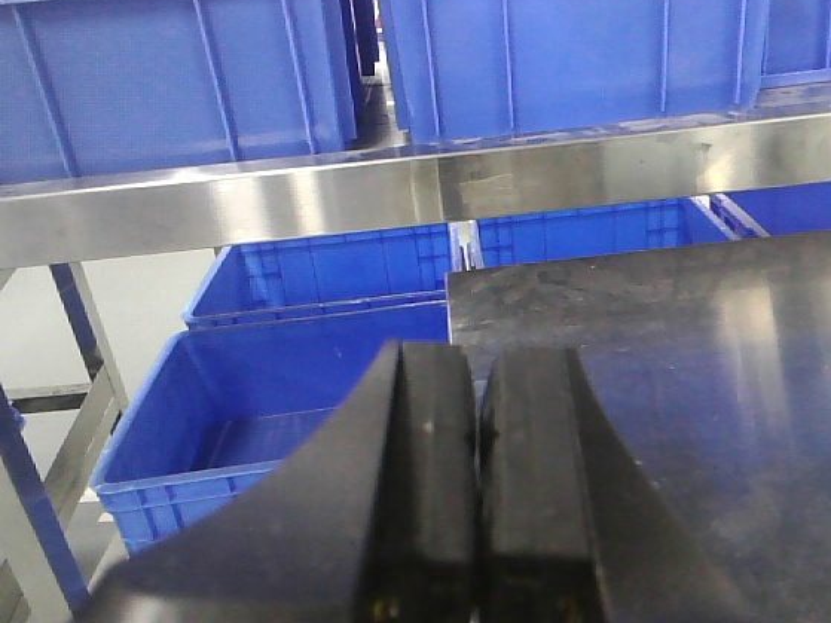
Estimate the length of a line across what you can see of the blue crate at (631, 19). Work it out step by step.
Physical size: about 32.7 cm
Endpoints: (386, 40), (768, 8)
Size in pixels = sqrt((768 - 386)^2 + (40 - 8)^2) = 383 px
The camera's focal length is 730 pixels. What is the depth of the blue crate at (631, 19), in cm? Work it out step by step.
Depth = focal length * physical size / size in pixels = 730 * 32.7 / 383 = 62.3 cm
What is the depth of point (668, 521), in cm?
7.8
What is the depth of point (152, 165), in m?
0.640
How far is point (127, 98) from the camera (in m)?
0.617
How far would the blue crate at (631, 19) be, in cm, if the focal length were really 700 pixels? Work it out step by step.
Depth = focal length * physical size / size in pixels = 700 * 32.7 / 383 = 59.8 cm
